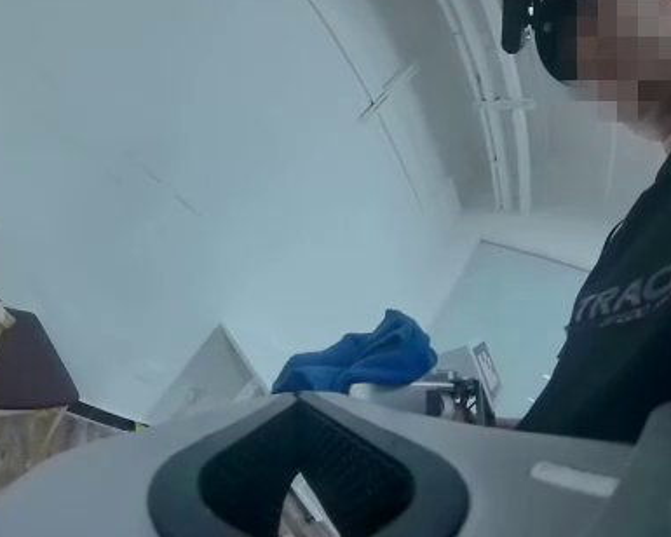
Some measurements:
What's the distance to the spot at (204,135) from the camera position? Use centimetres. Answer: Around 93.3 cm.
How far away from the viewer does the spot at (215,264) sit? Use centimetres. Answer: It's about 109.9 cm away.
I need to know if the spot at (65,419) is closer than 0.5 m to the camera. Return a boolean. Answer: false
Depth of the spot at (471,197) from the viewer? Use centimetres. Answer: Roughly 254.3 cm.
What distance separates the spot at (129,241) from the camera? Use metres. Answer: The spot at (129,241) sits about 0.830 m away.
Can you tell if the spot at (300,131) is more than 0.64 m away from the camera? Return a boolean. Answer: true
